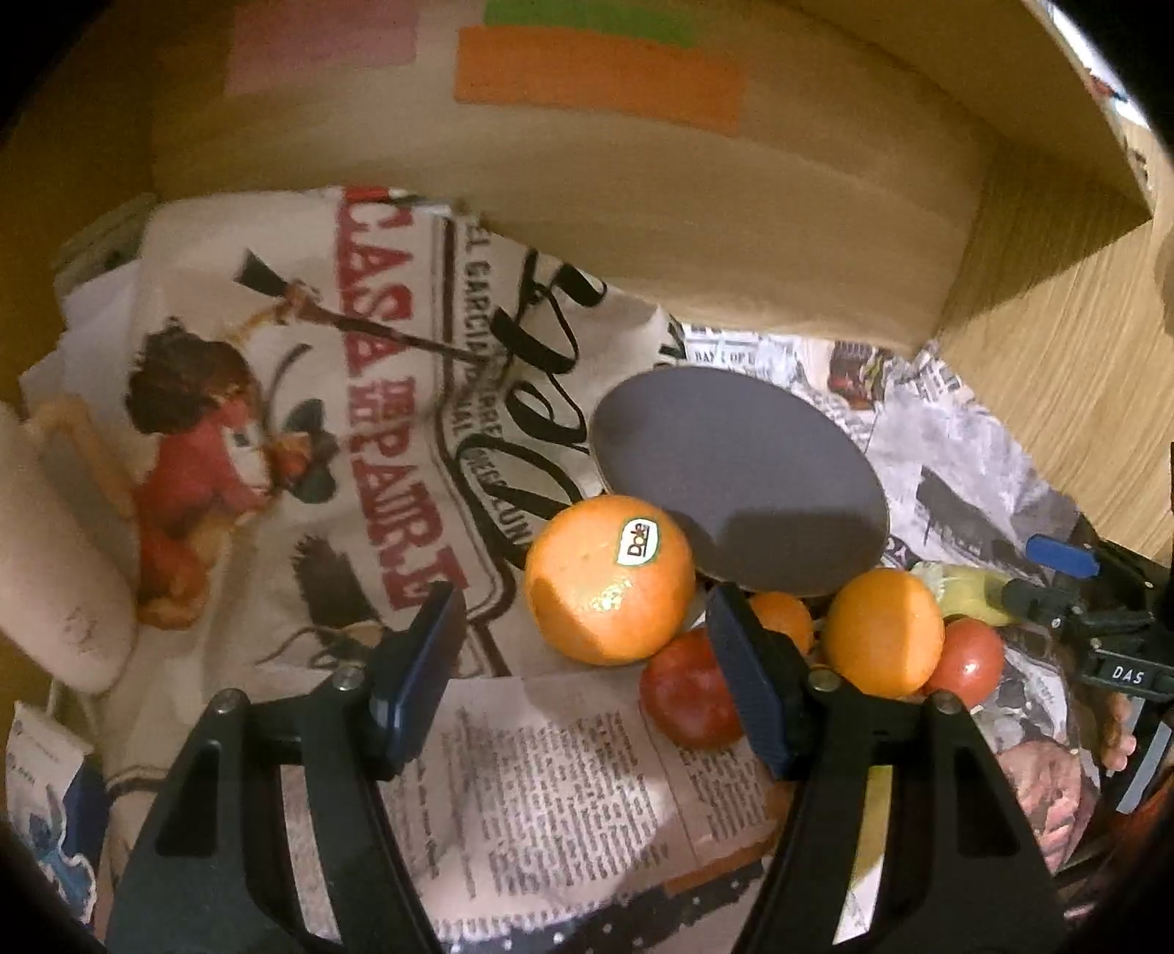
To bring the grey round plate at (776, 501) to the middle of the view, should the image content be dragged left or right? left
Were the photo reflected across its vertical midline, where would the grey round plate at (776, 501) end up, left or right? left
